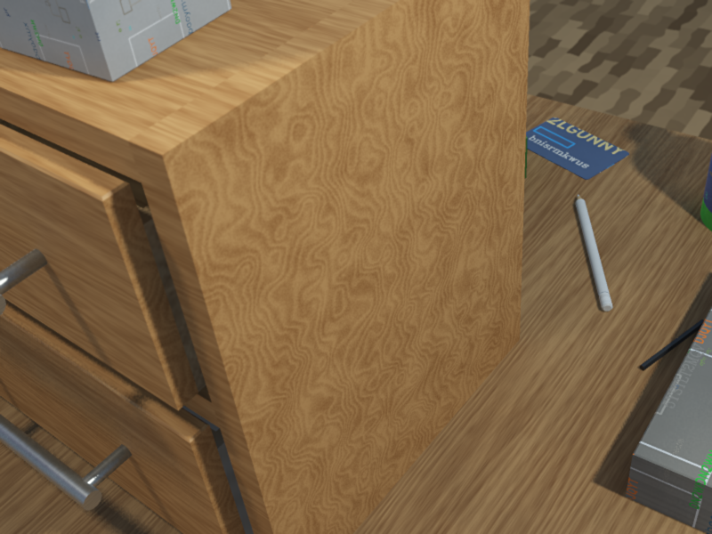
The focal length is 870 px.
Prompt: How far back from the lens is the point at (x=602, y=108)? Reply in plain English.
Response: The distance from the camera to the point at (x=602, y=108) comes out to 220.8 centimeters.

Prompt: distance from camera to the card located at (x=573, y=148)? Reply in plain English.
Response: The depth of the card located at (x=573, y=148) is 74.4 centimeters.

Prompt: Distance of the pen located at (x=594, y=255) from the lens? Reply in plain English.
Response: Along the camera's viewing axis, the pen located at (x=594, y=255) is 62.6 centimeters out.

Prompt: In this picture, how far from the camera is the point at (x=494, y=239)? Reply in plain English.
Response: The point at (x=494, y=239) is at a depth of 49.3 centimeters.

